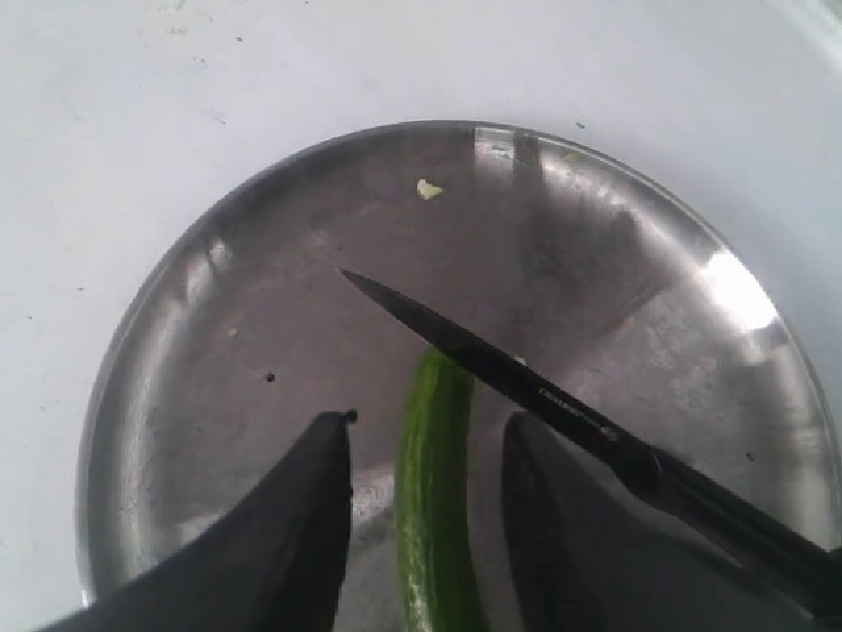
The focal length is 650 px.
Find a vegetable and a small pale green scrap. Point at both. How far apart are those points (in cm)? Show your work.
Vegetable: pixel (434, 515), depth ≈ 20.5 cm
Small pale green scrap: pixel (428, 191), depth ≈ 27.5 cm
Offset in the image plane ≈ 11.2 cm
Depth offset = 27.5 − 20.5 = 7.0 cm
Total distance = √(offset in the image plane² + depth offset²) = √(11.2² + 7.0²) = 13.2 cm
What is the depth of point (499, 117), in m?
0.308
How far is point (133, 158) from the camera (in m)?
0.275
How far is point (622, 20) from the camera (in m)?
0.348
